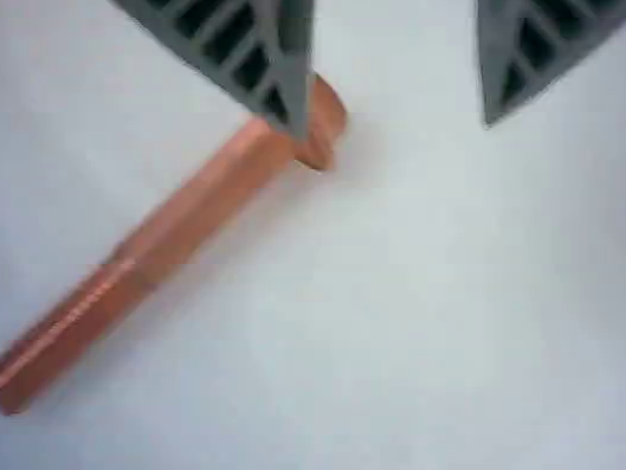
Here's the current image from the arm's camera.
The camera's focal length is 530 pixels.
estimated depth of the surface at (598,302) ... 219 millimeters.
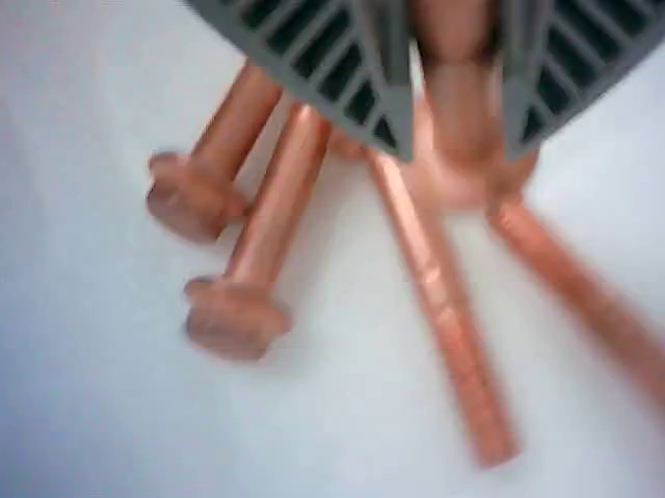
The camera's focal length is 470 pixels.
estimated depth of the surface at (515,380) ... 227 millimeters.
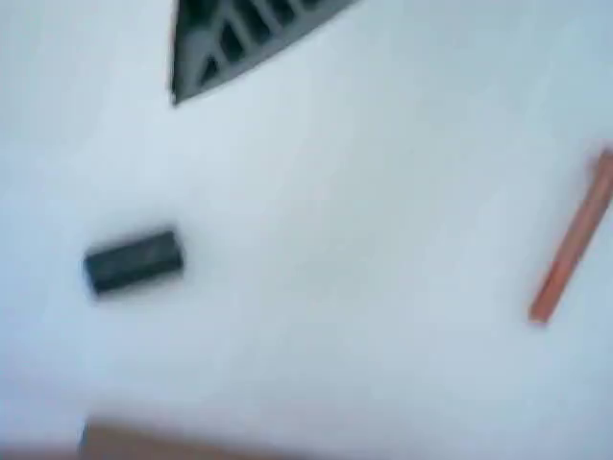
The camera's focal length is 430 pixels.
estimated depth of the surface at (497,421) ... 317 millimeters.
